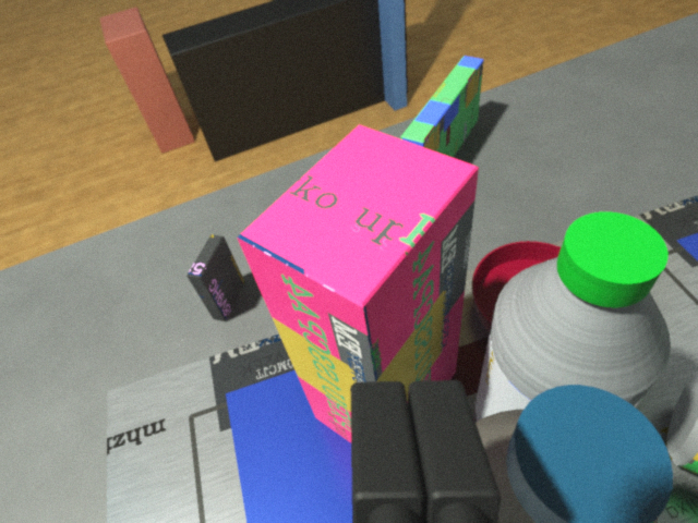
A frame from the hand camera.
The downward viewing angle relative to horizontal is 51°.
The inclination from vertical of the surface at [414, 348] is 0°.
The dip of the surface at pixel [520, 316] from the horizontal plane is 59°.
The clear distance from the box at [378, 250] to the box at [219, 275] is 3.9 inches.
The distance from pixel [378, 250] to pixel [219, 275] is 7.8 inches.
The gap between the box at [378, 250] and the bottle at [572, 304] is 0.7 inches.
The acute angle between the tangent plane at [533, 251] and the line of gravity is 12°.
